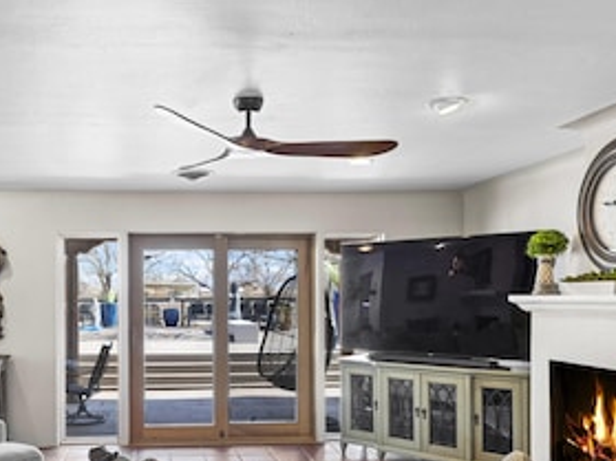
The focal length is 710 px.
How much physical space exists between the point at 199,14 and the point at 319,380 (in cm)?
458

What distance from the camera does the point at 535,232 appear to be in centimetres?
500

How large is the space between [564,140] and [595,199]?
731 millimetres

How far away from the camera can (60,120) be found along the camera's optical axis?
12.0 ft

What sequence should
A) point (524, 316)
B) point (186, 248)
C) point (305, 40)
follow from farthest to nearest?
point (186, 248)
point (524, 316)
point (305, 40)

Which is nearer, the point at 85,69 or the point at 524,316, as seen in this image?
the point at 85,69

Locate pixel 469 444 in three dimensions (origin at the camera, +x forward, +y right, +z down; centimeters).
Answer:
(528, 114, 157)

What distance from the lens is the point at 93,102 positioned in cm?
336

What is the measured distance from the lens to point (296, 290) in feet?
21.5

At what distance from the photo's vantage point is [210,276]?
6330mm

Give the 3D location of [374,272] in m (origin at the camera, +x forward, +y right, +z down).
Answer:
(5.98, 0.52, 0.36)

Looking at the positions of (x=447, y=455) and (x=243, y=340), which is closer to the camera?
(x=447, y=455)

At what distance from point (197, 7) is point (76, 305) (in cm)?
437

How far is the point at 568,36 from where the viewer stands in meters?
2.87

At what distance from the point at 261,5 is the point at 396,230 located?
443 centimetres

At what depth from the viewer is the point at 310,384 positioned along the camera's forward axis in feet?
21.3

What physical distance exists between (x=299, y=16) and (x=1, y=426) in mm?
2988

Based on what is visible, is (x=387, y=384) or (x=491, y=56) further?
(x=387, y=384)

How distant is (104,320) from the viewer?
6162 mm

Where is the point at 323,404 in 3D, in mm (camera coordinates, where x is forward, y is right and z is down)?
(6479, 125, 1606)

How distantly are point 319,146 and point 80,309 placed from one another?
148 inches

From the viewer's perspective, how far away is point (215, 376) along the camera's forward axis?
6.27 m

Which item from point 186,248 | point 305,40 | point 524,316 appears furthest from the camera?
point 186,248
